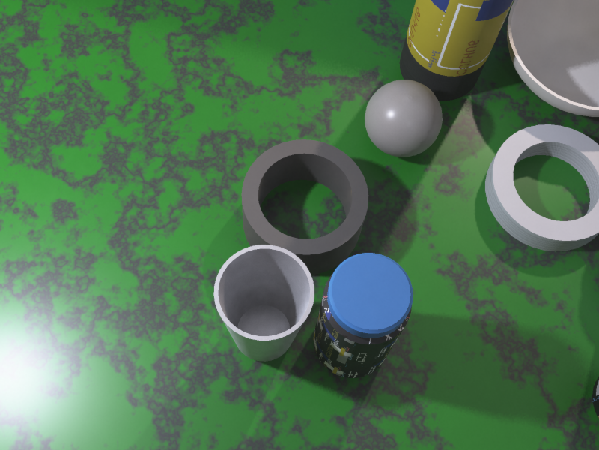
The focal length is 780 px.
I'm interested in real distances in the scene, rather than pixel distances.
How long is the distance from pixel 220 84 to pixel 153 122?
72mm

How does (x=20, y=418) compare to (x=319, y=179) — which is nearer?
(x=20, y=418)

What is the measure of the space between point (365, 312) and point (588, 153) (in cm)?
30.0

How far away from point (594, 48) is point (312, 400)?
1.430ft

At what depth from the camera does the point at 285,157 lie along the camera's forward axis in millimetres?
640

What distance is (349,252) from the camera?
651 mm

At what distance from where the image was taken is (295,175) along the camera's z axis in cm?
67.6

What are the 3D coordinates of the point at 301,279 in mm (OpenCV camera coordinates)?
(1, 39, 557)

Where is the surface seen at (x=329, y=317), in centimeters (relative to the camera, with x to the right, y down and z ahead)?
(2.0, 6.2, 52.2)

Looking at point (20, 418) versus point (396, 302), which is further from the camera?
point (20, 418)

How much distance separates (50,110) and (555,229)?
0.453 meters

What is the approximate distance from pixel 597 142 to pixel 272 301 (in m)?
0.337

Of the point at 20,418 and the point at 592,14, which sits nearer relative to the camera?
the point at 20,418

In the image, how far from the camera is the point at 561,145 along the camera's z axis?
688mm

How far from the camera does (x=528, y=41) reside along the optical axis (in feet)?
2.442

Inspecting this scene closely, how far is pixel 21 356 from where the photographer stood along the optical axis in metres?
0.613

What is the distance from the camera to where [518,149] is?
0.680 metres

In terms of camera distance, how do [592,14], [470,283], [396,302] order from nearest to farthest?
[396,302] < [470,283] < [592,14]

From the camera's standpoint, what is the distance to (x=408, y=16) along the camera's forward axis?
0.762 meters

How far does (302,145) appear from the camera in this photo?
0.645 m

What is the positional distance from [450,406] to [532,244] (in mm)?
158

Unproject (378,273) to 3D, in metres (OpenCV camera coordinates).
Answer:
(0.052, 0.032, 0.517)

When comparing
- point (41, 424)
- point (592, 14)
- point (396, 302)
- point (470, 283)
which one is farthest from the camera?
point (592, 14)
